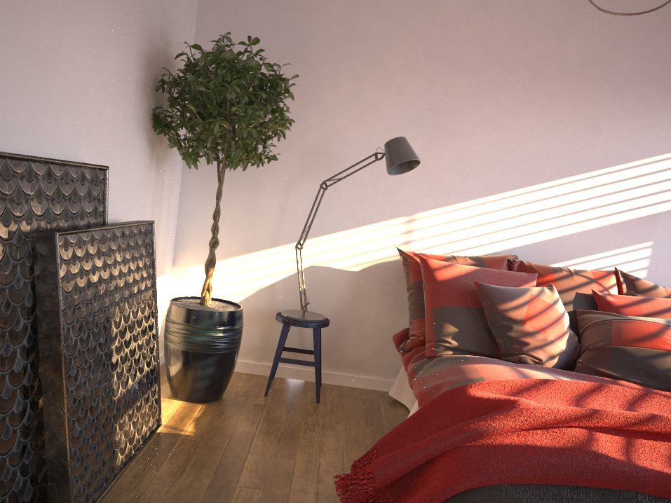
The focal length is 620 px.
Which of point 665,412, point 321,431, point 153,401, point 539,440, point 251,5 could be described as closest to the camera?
point 539,440

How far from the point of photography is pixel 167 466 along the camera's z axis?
8.67ft

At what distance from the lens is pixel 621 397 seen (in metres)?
2.42

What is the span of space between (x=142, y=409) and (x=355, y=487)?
1.19 metres

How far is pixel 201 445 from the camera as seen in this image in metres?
2.89

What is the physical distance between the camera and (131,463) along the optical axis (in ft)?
8.61

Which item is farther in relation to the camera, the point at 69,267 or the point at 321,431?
the point at 321,431

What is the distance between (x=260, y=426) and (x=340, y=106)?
6.68 ft

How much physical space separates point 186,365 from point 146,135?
1.24 meters

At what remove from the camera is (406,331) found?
3897 millimetres

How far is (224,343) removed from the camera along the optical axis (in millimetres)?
3398

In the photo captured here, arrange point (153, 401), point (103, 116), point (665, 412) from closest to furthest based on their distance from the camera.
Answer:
point (665, 412), point (103, 116), point (153, 401)

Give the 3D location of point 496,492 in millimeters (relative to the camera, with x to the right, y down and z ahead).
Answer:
(499, 747, 1883)

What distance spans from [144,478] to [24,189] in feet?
4.20

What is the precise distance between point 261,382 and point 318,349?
522 millimetres

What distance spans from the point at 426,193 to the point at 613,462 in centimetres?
235

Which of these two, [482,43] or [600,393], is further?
[482,43]

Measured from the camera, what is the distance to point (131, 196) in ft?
10.3

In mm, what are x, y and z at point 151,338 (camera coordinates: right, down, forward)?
(-883, 420, 2968)

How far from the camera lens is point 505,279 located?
3578 millimetres

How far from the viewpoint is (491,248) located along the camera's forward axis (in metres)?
4.05

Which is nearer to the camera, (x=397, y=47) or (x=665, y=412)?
(x=665, y=412)

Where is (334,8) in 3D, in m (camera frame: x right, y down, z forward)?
(-0.01, -1.51, 3.94)
